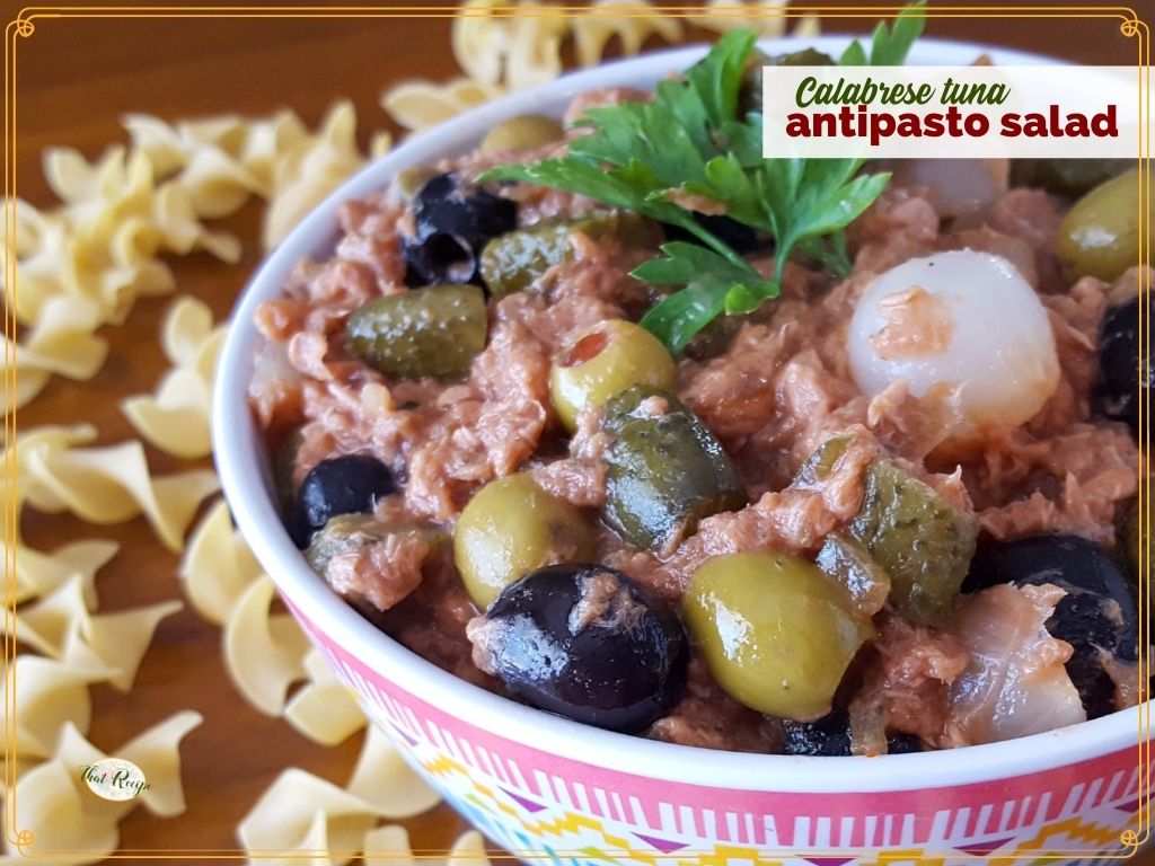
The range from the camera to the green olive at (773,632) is 190 mm.
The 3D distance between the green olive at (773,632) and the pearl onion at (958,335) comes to 46 mm.
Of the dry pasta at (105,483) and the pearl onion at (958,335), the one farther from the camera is the dry pasta.
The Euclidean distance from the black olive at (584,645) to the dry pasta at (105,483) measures 122 mm.
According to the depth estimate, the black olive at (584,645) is 191 mm from the camera.
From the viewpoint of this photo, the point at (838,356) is 218 mm away.
